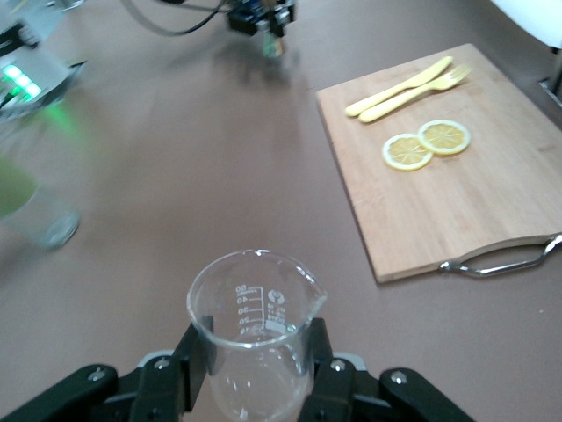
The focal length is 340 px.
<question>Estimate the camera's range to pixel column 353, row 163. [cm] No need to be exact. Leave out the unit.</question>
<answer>42</answer>
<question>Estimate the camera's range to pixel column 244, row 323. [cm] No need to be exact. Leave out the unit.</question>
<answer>18</answer>
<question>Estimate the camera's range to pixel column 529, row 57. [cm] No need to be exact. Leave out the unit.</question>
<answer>46</answer>
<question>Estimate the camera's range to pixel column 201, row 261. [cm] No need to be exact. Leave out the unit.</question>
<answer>42</answer>
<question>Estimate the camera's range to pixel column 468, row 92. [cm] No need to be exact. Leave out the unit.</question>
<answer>44</answer>
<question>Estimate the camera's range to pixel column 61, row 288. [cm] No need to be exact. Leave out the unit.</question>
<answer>46</answer>
